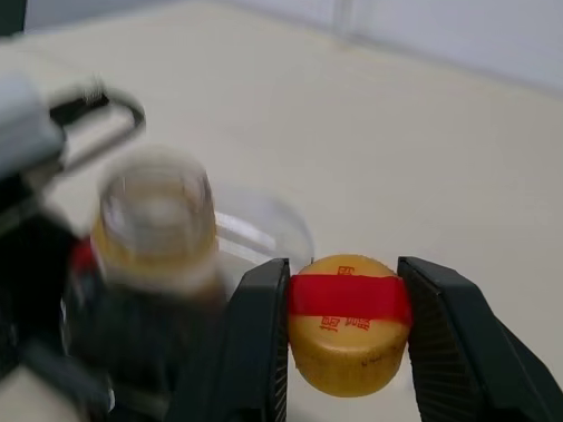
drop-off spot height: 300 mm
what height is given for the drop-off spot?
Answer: the drop-off spot height is 300 mm.
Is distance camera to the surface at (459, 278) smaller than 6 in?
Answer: Yes
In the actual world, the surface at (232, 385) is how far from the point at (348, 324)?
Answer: 1.2 in
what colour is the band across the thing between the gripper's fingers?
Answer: the band is red.
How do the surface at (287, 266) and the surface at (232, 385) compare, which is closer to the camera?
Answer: The surface at (232, 385)
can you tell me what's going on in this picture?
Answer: a black two-fingered gripper is holding a small rounded item over a pale surface. off to the left there are some blurry things, including a dark shape with a pale, see-through top. the rest of the surface looks mostly empty.
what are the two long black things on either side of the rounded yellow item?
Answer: they're the fingers of a gripper.
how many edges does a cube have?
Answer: twelve edges
